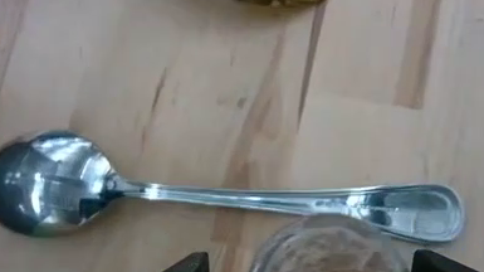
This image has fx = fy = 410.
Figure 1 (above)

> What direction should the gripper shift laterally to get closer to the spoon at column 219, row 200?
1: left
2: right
1
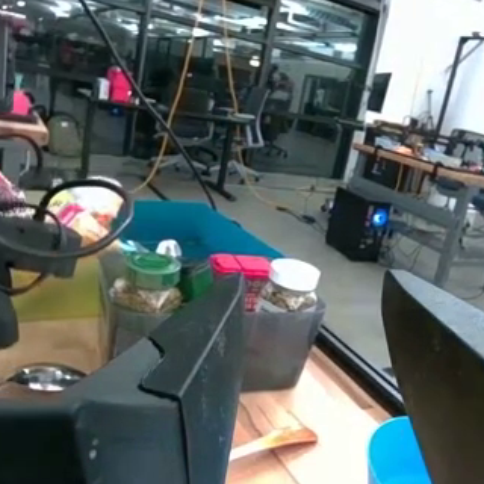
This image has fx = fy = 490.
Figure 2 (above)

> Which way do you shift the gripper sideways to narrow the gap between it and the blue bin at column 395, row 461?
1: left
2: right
2
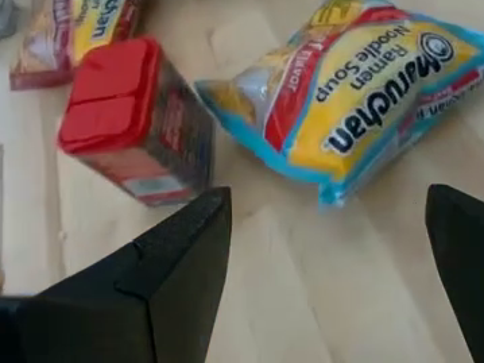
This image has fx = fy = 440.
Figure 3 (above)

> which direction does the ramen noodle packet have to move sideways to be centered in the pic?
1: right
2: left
2
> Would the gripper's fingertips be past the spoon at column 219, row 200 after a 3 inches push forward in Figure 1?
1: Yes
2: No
1
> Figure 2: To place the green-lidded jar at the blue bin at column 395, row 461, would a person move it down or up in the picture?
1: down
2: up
1
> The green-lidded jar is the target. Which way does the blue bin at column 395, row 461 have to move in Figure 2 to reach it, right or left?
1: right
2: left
2
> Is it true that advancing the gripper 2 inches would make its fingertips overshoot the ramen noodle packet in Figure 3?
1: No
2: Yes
1
